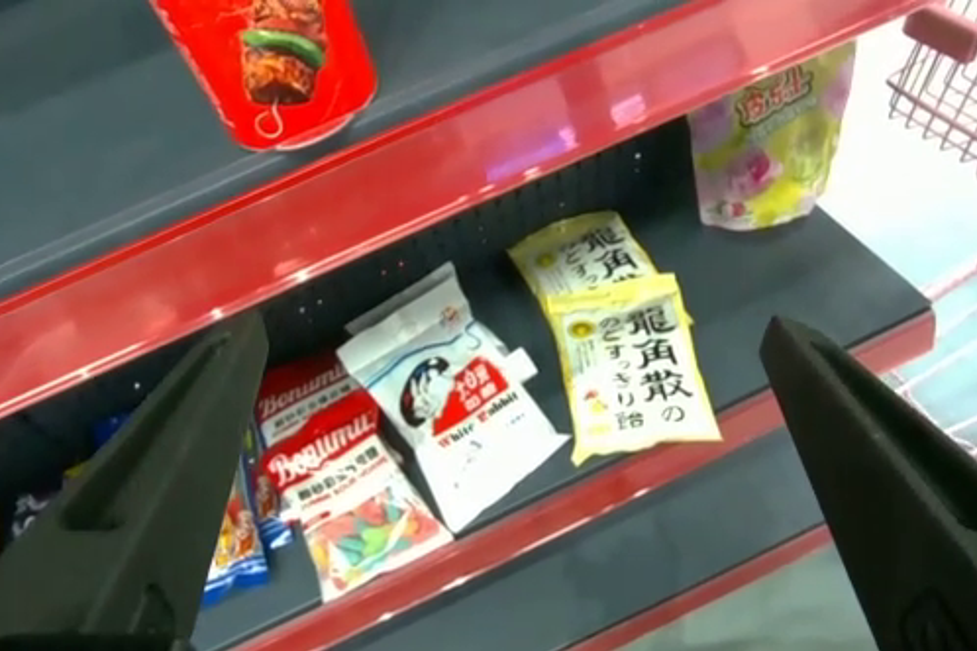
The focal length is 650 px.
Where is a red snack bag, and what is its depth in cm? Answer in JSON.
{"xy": [277, 57], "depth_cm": 22.6}
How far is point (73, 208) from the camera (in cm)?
26.3
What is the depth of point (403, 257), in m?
0.717
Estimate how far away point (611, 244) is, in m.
0.713
